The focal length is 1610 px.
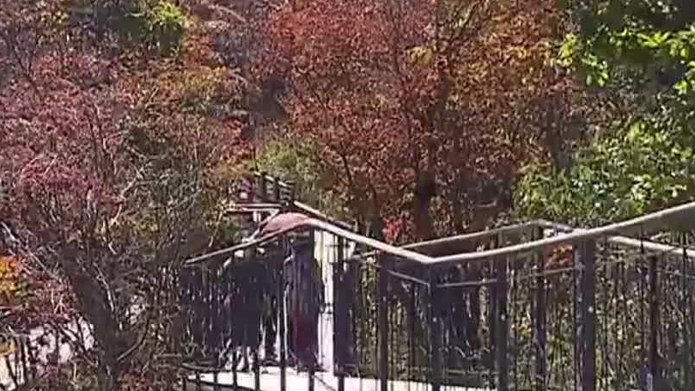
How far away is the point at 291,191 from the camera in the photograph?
1951 centimetres

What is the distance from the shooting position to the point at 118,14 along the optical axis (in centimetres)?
2119

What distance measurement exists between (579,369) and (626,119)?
7641 mm

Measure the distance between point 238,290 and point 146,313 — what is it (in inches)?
30.5

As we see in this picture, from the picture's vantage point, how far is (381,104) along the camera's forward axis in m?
14.2

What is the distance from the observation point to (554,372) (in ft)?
22.1

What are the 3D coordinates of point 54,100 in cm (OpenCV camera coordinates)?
(-268, -87, 1461)

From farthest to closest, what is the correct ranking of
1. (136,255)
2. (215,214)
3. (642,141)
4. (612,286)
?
(215,214), (136,255), (642,141), (612,286)

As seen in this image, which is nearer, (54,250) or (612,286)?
(612,286)

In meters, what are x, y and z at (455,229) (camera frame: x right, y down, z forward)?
(0.96, 0.31, 14.33)

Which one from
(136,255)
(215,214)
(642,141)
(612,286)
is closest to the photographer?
(612,286)

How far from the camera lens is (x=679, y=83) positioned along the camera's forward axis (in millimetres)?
10327

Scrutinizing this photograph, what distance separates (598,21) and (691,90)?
0.77 metres

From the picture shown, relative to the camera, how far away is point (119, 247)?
12460mm

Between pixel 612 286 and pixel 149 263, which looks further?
pixel 149 263

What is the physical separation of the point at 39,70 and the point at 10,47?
2183 mm

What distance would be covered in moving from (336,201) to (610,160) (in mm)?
5700

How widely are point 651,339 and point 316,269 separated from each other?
199 inches

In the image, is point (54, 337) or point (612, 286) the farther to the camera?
point (54, 337)

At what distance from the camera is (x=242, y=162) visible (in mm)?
16517

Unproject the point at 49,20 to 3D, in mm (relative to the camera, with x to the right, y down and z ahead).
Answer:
(-3623, -2131, 19419)

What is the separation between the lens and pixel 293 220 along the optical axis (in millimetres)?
13056

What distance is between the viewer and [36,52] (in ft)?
59.5
